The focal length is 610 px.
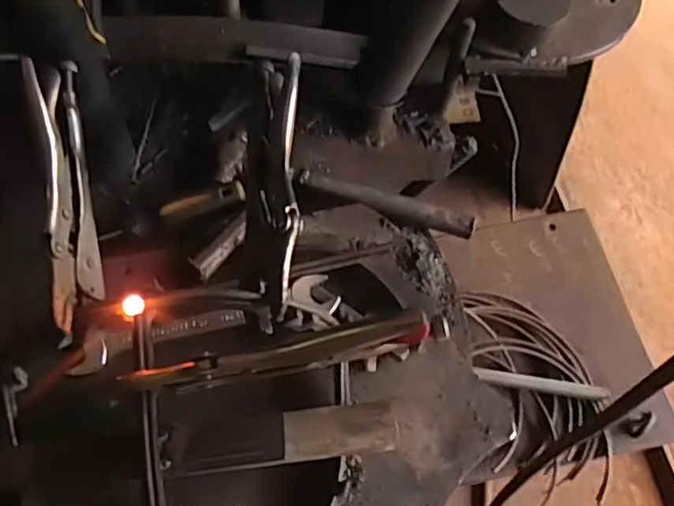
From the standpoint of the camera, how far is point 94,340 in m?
0.448

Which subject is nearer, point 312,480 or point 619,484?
point 312,480

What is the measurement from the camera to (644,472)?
122.3 centimetres

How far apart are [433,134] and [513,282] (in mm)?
314

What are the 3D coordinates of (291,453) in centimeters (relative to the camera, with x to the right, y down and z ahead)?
(-3.1, 13.2, 40.1)

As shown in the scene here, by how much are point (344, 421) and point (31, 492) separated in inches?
8.61

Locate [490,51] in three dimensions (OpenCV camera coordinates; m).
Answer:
(0.138, -0.183, 0.563)

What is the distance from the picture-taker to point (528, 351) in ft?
2.631

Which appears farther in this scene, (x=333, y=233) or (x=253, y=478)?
(x=333, y=233)

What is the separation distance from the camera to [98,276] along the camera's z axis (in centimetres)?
37.4

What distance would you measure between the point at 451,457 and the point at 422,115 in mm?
335

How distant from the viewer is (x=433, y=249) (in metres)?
0.527

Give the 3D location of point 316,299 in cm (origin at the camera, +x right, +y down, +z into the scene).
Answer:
(-1.7, 3.6, 47.0)

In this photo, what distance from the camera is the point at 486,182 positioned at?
1.362 meters

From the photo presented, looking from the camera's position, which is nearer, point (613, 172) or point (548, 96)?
point (548, 96)

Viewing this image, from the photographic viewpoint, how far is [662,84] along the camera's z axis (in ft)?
5.558

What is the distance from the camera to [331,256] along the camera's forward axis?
0.492m

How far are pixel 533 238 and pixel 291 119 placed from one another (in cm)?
52.3

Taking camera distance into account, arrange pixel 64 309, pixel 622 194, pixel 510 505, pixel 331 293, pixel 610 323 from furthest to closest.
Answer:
1. pixel 622 194
2. pixel 510 505
3. pixel 610 323
4. pixel 331 293
5. pixel 64 309

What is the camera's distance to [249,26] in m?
0.545

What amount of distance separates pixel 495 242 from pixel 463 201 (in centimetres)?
53.6

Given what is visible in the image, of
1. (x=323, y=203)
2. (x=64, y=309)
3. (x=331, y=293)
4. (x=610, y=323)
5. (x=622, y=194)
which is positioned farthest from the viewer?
(x=622, y=194)

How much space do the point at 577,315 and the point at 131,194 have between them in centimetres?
58.2
